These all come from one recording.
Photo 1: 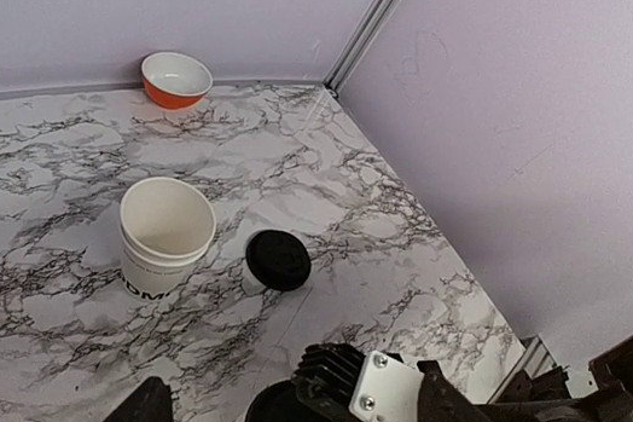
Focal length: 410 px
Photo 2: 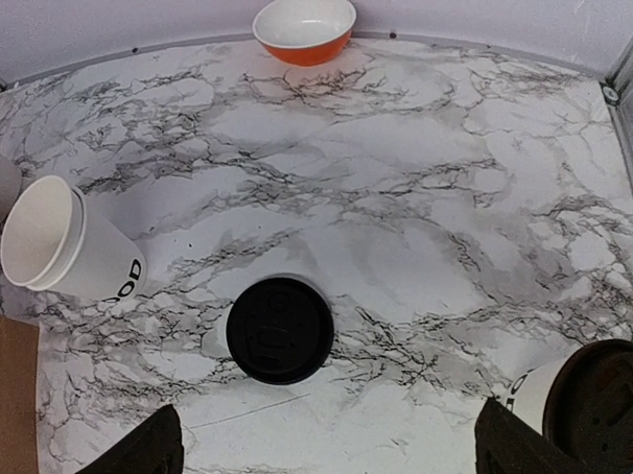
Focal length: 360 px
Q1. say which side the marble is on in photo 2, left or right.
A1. right

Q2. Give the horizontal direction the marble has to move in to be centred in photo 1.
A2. right

